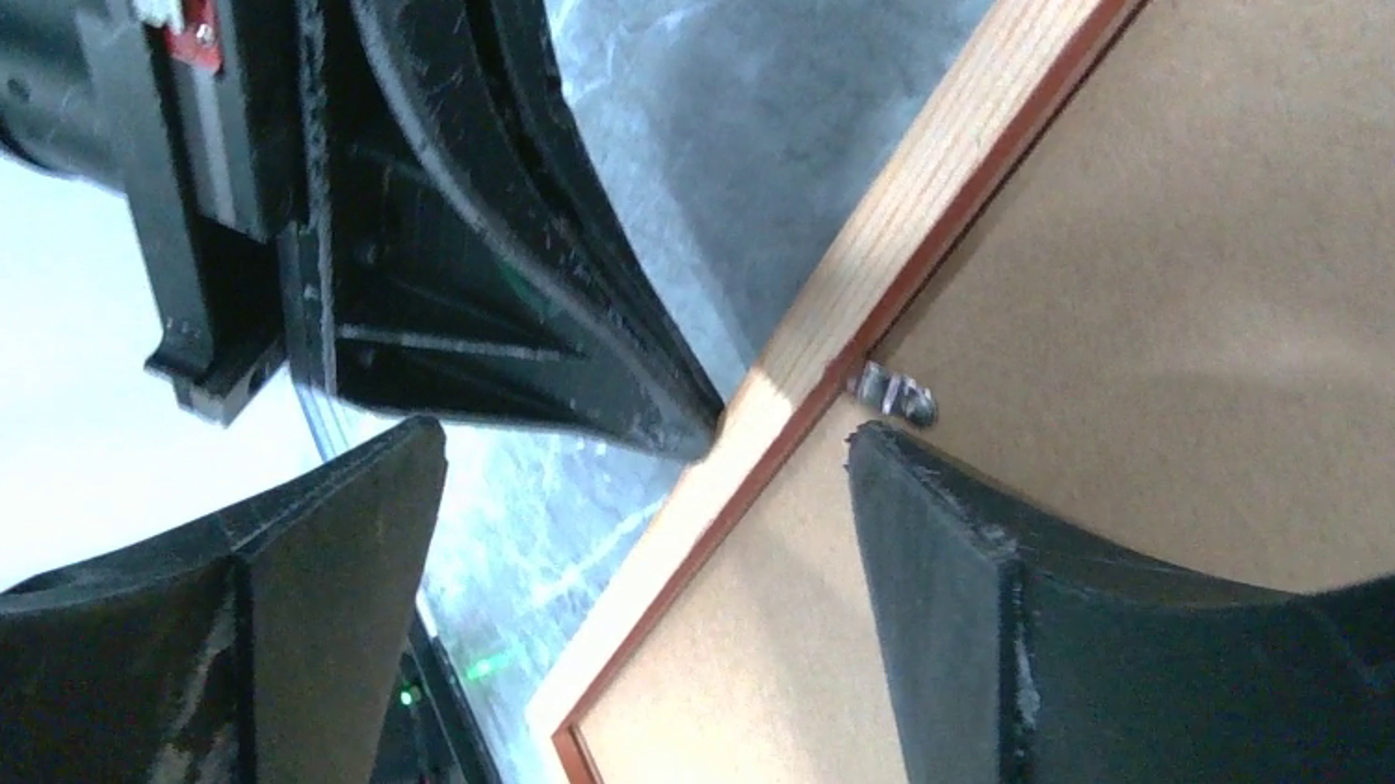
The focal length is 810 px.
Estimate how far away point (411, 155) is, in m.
0.129
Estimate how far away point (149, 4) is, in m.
0.097
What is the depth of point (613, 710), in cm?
25.2
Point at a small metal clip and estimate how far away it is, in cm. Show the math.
Location: (890, 392)
Opposite edges: (853, 377), (937, 414)
Size in the image = √((937 - 853)² + (414 - 377)²) = 92 px
Physical size ≈ 1.7 cm
Depth = focal length × physical size / size in the image = 810 × 1.7 / 92 = 15.0 cm
